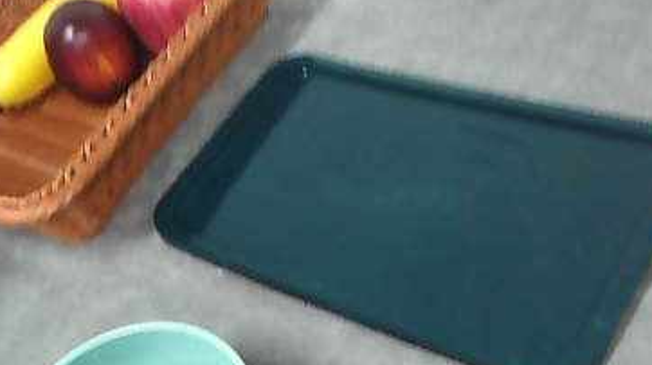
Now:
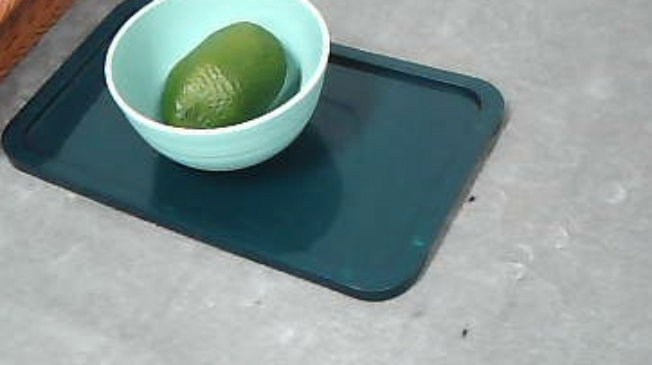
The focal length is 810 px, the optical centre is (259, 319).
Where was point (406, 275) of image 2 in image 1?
[585, 363]
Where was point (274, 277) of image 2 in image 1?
[431, 363]
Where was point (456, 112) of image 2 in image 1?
[644, 166]
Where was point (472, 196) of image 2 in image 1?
out of view
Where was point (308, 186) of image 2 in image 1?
[469, 258]
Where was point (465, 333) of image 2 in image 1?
out of view
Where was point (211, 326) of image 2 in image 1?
out of view
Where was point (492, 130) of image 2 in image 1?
out of view
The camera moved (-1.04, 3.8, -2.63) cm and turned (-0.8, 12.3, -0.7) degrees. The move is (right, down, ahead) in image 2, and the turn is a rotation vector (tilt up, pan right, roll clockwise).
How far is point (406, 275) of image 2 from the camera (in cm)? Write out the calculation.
Match in image 1: (585, 363)
Lens distortion: small
Without the rotation = (585, 363) rotated by (0.8, -12.3, 0.7) degrees = (396, 352)
Shift in y = 352 − 275 = 77 px
Pixels from centre = 352 − 319 = 33 px
Depth = (focal length × move down − pixels from centre × move ahead) / shift = (810 × 3.8 − 33 × (-2.63)) / 77 = (3078 − (-86.79)) / 77 = 3164.79 / 77 = 41.1 cm
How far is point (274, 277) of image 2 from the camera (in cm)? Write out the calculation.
Match in image 1: (431, 363)
Lens distortion: small
Without the rotation = (431, 363) rotated by (0.8, -12.3, 0.7) degrees = (254, 352)
Shift in y = 352 − 277 = 75 px
Pixels from centre = 352 − 319 = 33 px
Depth = (focal length × move down − pixels from centre × move ahead) / shift = (810 × 3.8 − 33 × (-2.63)) / 75 = (3078 − (-86.79)) / 75 = 3164.79 / 75 = 42.2 cm
